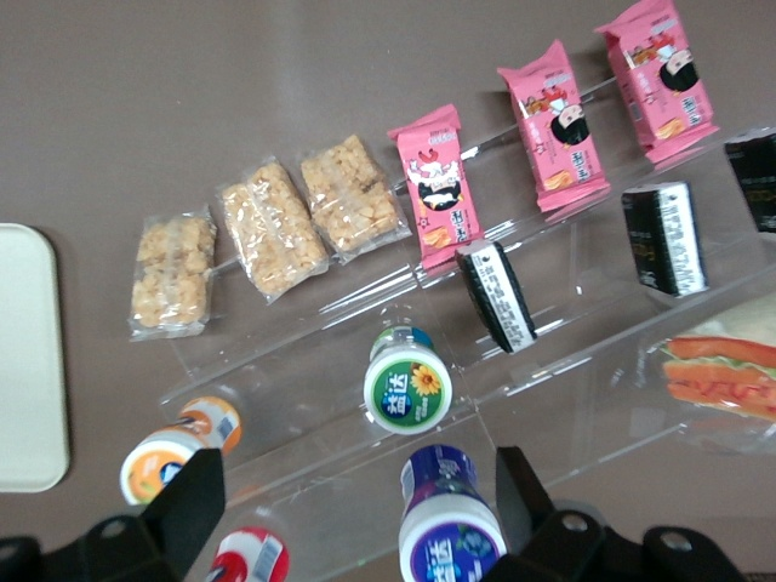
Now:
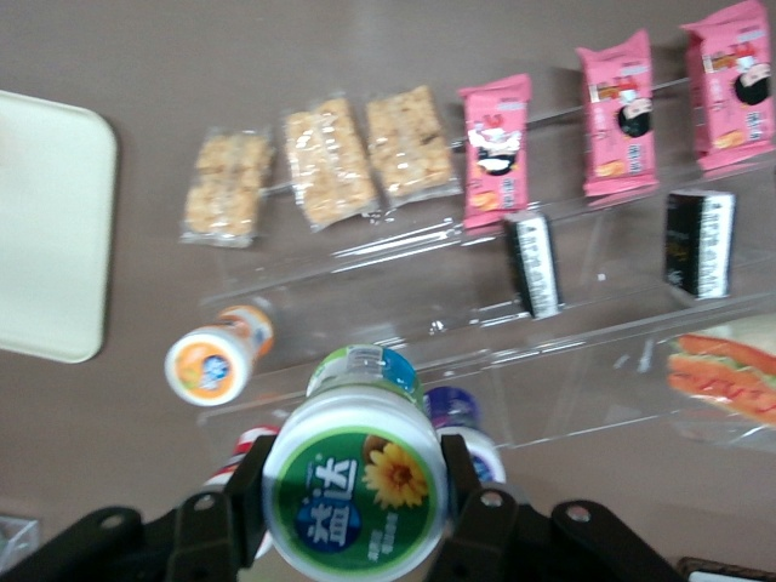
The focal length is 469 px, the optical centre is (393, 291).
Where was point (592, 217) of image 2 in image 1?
[554, 231]
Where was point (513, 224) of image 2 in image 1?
[467, 258]
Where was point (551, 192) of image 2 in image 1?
[506, 215]
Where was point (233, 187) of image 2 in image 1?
[177, 274]
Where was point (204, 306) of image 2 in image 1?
[166, 404]
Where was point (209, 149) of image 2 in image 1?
[147, 240]
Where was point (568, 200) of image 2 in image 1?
[525, 219]
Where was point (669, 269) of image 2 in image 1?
[641, 271]
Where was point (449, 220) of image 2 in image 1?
[405, 264]
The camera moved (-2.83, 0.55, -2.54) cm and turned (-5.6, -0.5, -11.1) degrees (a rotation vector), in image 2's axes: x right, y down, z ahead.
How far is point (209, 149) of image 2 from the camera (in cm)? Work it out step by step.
In image 1: (147, 240)
Lens distortion: small
Without the rotation = (147, 240) rotated by (5.6, 0.5, 11.1) degrees = (166, 146)
Shift in x = 166 - 209 = -43 px
Pixels from centre = 166 - 393 = -227 px
Depth = (focal length * move right - pixels from centre * move ahead) / shift = (469 * (-2.83) - (-227) * (-2.54)) / (-43) = (-1327.27 - 576.58) / (-43) = -1903.85 / (-43) = 44.3 cm
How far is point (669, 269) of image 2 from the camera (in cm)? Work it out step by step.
In image 1: (641, 271)
Lens distortion: small
Without the rotation = (641, 271) rotated by (5.6, 0.5, 11.1) degrees = (651, 274)
Shift in x = 651 - 669 = -18 px
Pixels from centre = 651 - 393 = 258 px
Depth = (focal length * move right - pixels from centre * move ahead) / shift = (469 * (-2.83) - 258 * (-2.54)) / (-18) = (-1327.27 - (-655.32)) / (-18) = -671.95 / (-18) = 37.3 cm
